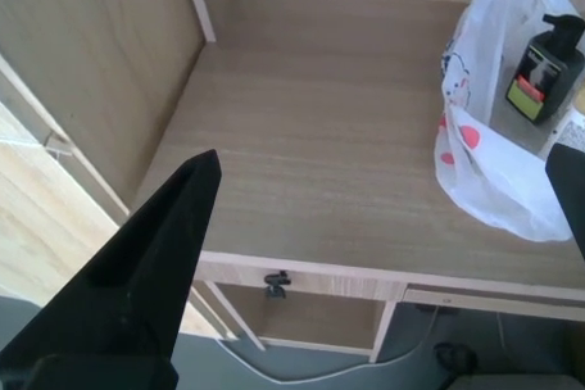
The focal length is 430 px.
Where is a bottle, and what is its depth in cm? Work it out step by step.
Pixel: (552, 64)
Endpoints: (522, 113), (578, 16)
Size in pixels = sqrt((578 - 522)^2 + (113 - 16)^2) = 112 px
Physical size: about 12.6 cm
Depth = focal length * physical size / size in pixels = 430 * 12.6 / 112 = 48.4 cm
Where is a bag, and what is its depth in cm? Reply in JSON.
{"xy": [491, 177], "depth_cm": 43.5}
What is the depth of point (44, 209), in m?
0.498
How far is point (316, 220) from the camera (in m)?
0.459
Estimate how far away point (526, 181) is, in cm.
40.9
